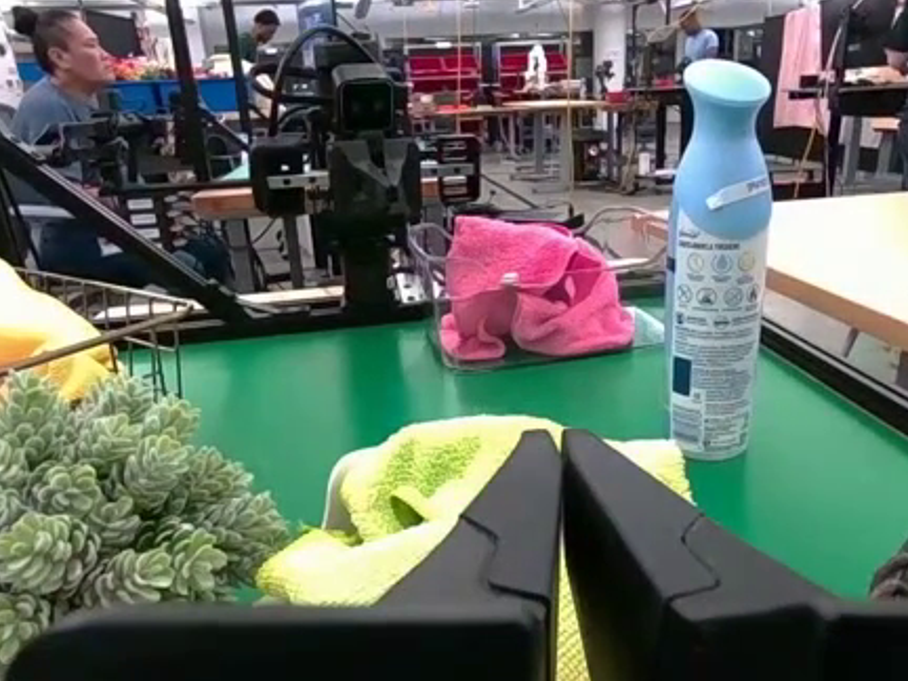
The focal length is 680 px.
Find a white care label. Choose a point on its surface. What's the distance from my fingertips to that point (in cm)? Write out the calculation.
Where the fingertips would meet: at (552, 473), depth ≈ 10.9 cm
White care label: at (719, 263), depth ≈ 41.1 cm
Forward = object depth − fingertip depth = 41.1 − 10.9 = 30.2 cm
Right of the fingertips ≈ 13.1 cm
Down from the fingertips ≈ -7.5 cm
Straight-line distance = √(forward² + right² + down²) = √(30.2² + 13.1² + (-7.5)²) = 33.8 cm
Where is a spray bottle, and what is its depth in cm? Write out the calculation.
Pixel: (724, 186)
Edge pixels: (699, 457), (732, 63)
Size in the image = √((732 − 699)² + (457 − 63)²) = 395 px
Actual size ≈ 25.0 cm
Depth = focal length × actual size ÷ size in the image = 680 × 25.0 ÷ 395 = 43.0 cm
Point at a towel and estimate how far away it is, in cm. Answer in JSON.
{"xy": [415, 480], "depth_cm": 26.9}
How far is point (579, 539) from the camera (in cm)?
8.8
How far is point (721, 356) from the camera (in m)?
0.436
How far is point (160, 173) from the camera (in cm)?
252.9
